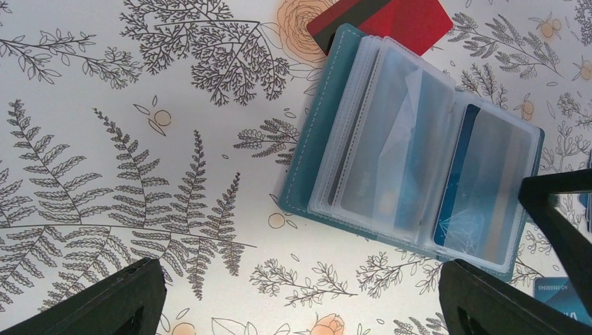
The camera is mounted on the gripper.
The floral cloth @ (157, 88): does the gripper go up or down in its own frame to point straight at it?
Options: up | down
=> up
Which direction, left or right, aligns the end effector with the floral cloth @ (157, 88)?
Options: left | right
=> left
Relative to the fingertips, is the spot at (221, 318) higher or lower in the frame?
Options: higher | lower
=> lower
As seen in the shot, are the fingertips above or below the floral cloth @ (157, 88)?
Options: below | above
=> below
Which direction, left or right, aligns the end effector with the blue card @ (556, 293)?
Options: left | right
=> right
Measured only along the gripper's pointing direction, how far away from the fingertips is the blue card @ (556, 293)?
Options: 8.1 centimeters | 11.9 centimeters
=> 8.1 centimeters
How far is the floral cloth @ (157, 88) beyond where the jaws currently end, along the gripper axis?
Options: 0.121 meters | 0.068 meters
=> 0.068 meters
